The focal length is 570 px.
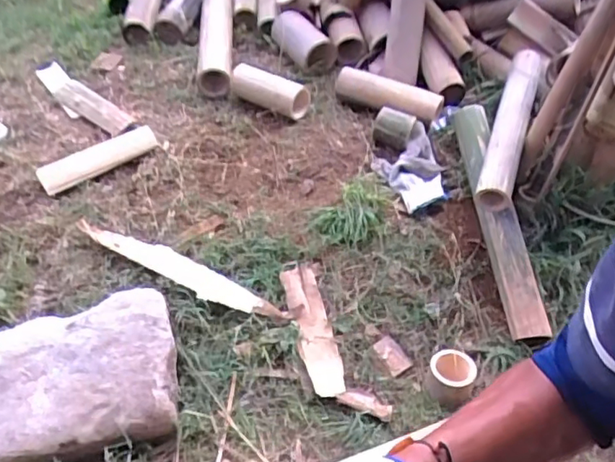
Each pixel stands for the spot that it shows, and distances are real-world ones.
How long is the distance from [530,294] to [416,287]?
0.17 metres

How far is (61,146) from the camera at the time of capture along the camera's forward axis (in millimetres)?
1029

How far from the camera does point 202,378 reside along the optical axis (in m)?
0.77

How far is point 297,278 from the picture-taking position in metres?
0.86

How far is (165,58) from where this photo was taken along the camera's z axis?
49.37 inches

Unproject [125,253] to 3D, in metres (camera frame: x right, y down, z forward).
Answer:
(-0.275, 0.034, 0.863)

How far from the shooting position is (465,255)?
909 mm

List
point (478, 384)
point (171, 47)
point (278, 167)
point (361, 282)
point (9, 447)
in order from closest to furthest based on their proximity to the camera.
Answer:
point (9, 447) < point (478, 384) < point (361, 282) < point (278, 167) < point (171, 47)

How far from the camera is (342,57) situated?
47.19 inches

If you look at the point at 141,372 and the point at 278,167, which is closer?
the point at 141,372

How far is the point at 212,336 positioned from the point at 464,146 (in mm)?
496

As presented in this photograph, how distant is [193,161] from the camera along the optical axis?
1000mm

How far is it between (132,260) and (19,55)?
0.68 meters

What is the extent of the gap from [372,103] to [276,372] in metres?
0.55

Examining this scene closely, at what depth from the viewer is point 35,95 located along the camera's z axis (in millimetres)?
1150

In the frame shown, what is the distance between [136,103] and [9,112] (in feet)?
0.77

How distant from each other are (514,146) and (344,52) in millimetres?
456

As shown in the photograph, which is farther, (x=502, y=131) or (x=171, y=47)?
(x=171, y=47)

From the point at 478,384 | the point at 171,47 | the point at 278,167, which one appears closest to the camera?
the point at 478,384

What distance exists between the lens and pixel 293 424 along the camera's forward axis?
0.76m

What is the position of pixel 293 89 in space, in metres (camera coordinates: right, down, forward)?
(-0.026, -0.265, 1.074)

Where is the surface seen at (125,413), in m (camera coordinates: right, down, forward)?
(-0.221, 0.222, 0.693)
